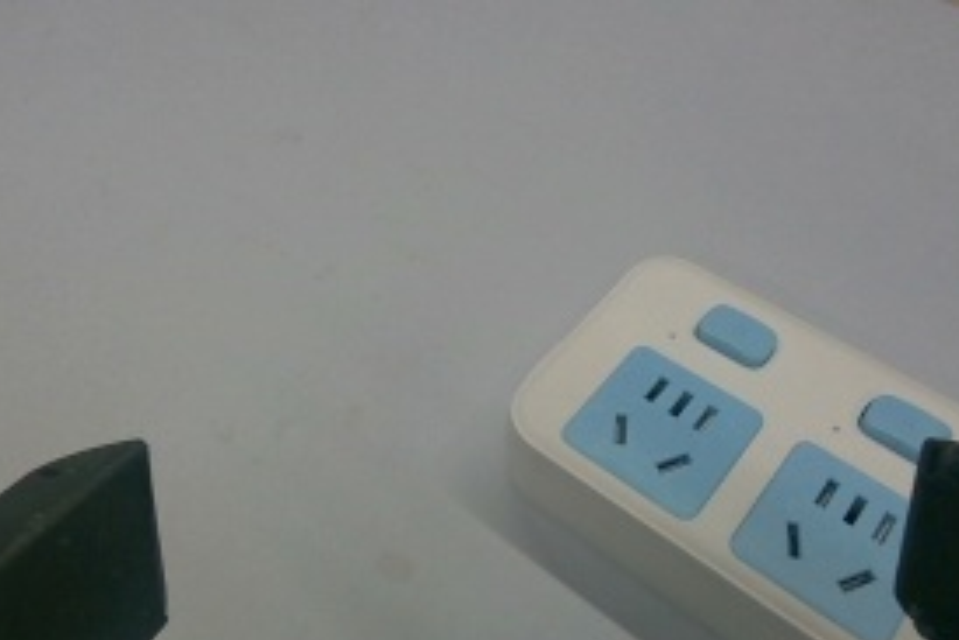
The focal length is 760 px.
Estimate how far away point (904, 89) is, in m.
0.28
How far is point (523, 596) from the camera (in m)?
0.18
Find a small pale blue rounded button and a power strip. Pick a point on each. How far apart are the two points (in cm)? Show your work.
Small pale blue rounded button: at (736, 337), depth ≈ 18.0 cm
Power strip: at (722, 435), depth ≈ 16.8 cm
Offset in the image plane ≈ 2.4 cm
Depth offset = 18.0 - 16.8 = 1.2 cm
Total distance = √(offset in the image plane² + depth offset²) = √(2.4² + 1.2²) = 2.7 cm
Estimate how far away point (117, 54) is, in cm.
30.9
